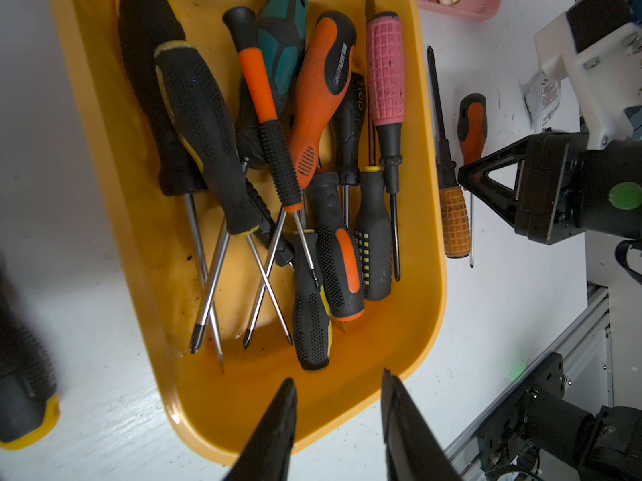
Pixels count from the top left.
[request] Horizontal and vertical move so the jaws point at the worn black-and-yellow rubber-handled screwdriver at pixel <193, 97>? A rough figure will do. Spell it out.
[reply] left by six centimetres; up by nine centimetres
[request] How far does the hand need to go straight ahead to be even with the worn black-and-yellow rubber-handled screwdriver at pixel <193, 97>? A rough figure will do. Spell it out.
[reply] six centimetres
